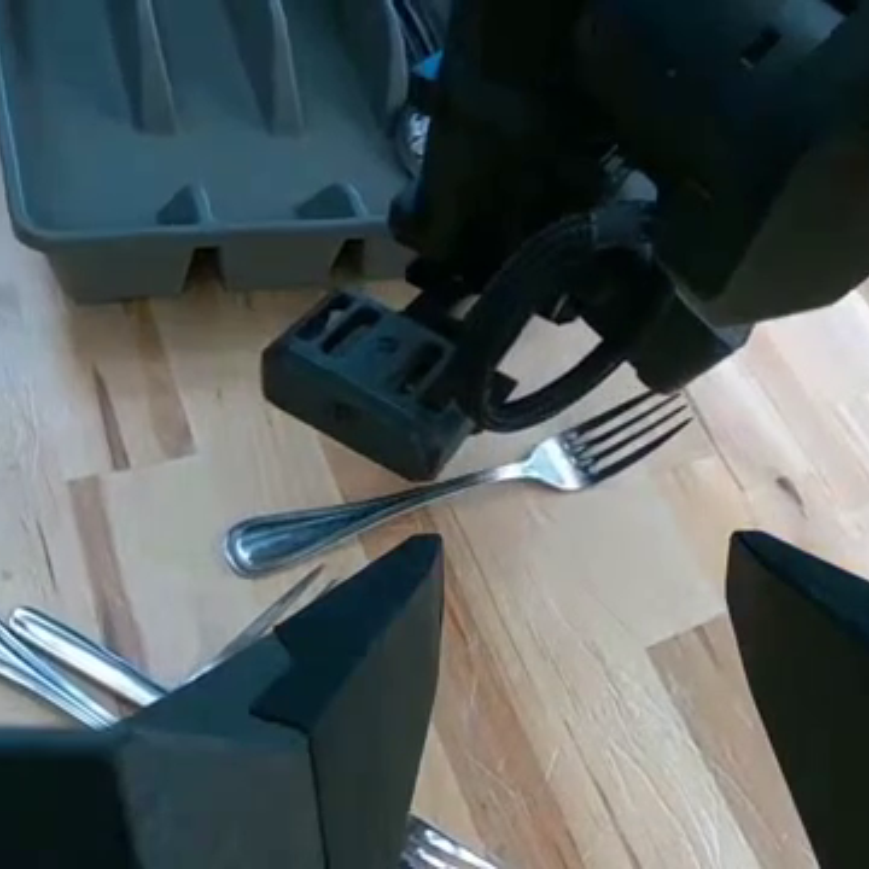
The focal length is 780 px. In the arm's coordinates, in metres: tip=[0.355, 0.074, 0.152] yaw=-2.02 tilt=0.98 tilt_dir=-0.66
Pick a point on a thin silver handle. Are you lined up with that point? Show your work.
Thin silver handle: at (271, 541)
Going straight down, the gripper lands at: (395, 783)
Error right in the image ≈ -0.051 m
Error up in the image ≈ 0.075 m
Image right, in the arm's axes = (cos(yaw), sin(yaw)) = (cos(-2.02), sin(-2.02)) = (-0.434, -0.901)
Image up, in the arm's axes = (-sin(yaw), cos(yaw)) = (0.901, -0.434)
Move = error right * image right + error up * image up = -0.051 * (-0.434, -0.901) + 0.075 * (0.901, -0.434) = (0.090, 0.013) m
Target = tip + move = (0.355, 0.074) + (0.090, 0.013) = (0.445, 0.087) m
Distance to move = sqrt(0.090^2 + 0.013^2) = 0.091 m
Lined up (within 0.02 m)? 0.091 >= 0.02, so no
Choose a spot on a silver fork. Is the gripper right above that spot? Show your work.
Silver fork: at (587, 455)
Going straight down, the gripper lands at: (395, 783)
Error right in the image ≈ 0.072 m
Error up in the image ≈ 0.137 m
Image right, in the arm's axes = (cos(yaw), sin(yaw)) = (cos(-2.02), sin(-2.02)) = (-0.434, -0.901)
Image up, in the arm's axes = (-sin(yaw), cos(yaw)) = (0.901, -0.434)
Move = error right * image right + error up * image up = 0.072 * (-0.434, -0.901) + 0.137 * (0.901, -0.434) = (0.092, -0.124) m
Target = tip + move = (0.355, 0.074) + (0.092, -0.124) = (0.447, -0.050) m
Distance to move = sqrt(0.092^2 + (-0.124)^2) = 0.154 m
Lined up (within 0.02 m)? 0.154 >= 0.02, so no
